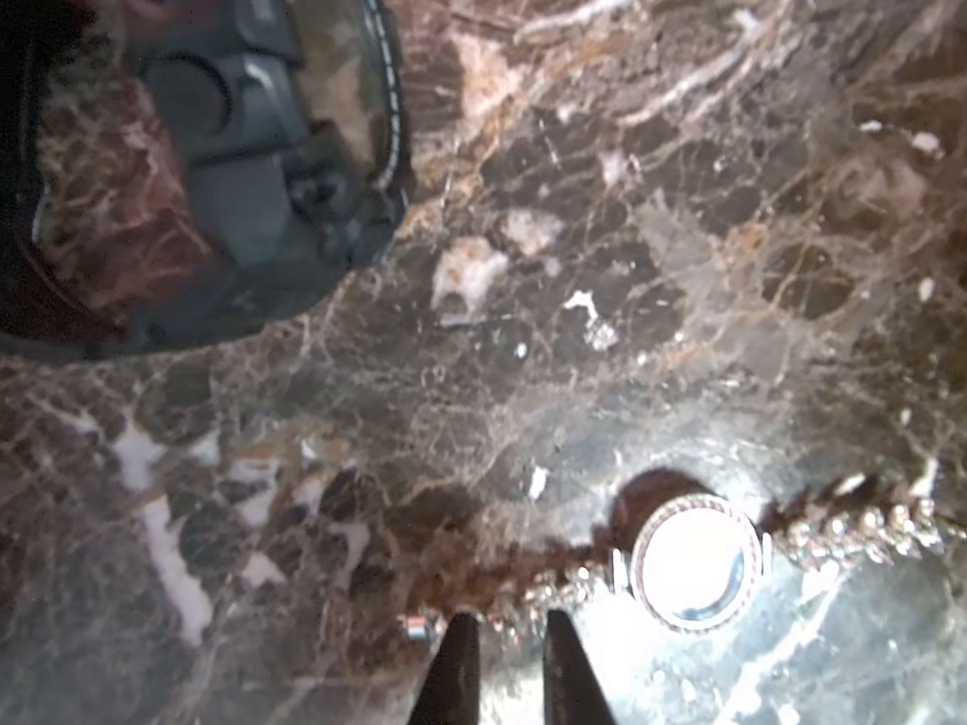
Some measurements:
In the left-right direction, how far is the marble from the fingers? Tell me briefly.
3.1 inches to the right, approximately.

what is distance of the marble to the camera
Answer in a sentence.
The marble sits about 4.8 inches away.

